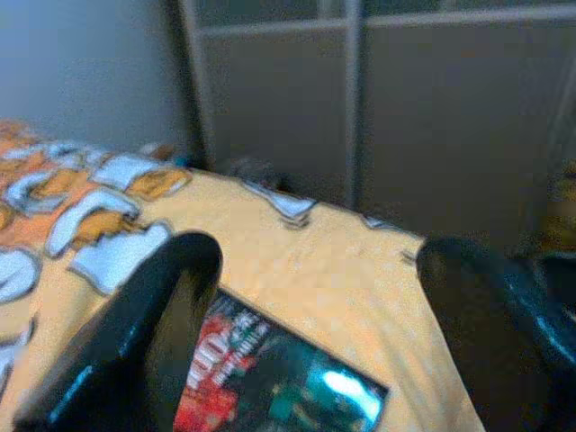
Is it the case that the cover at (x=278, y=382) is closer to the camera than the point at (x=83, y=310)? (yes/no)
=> yes
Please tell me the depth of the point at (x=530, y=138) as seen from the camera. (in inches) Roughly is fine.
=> Maybe 36 in.
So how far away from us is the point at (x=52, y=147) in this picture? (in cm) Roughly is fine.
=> That's 82 cm.
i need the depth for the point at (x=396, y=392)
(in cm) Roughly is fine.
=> 28 cm or so.
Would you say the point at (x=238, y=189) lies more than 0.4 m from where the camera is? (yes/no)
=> yes
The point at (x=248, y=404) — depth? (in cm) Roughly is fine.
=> Estimated at 26 cm.
